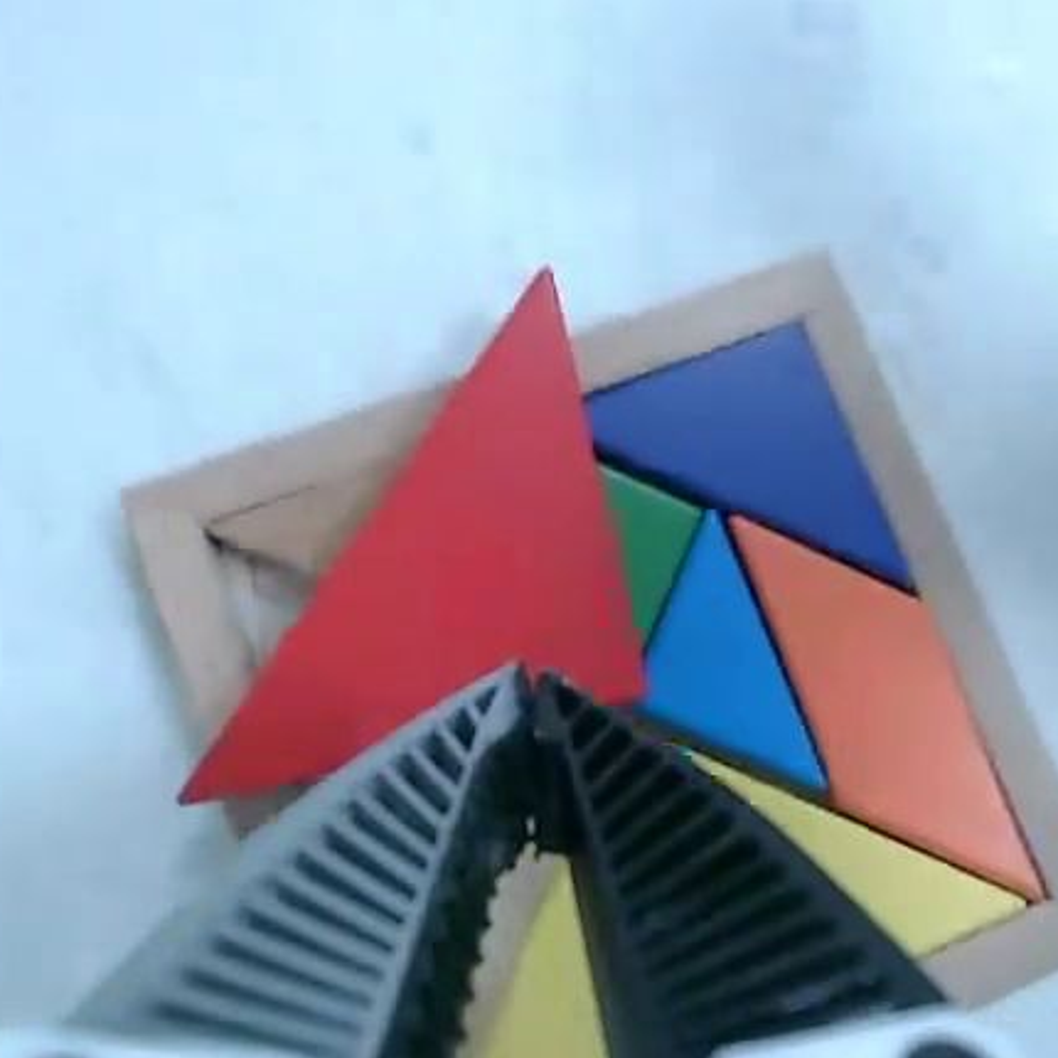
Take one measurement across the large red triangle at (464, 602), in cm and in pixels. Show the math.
Actual span ≈ 4.6 cm
Endpoints: (358, 529), (609, 702)
Apparent span = sqrt((609 - 358)^2 + (702 - 529)^2) = 305 px
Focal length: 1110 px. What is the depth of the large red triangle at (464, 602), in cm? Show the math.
Distance from the camera = focal length * actual span / apparent span = 1110 * 4.6 / 305 = 16.7 cm
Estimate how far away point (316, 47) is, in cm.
19.8
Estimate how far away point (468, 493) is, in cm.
17.3
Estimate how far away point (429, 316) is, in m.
0.190
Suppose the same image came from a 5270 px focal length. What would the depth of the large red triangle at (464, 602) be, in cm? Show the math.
Distance from the camera = focal length * actual span / apparent span = 5270 * 4.6 / 305 = 79.5 cm
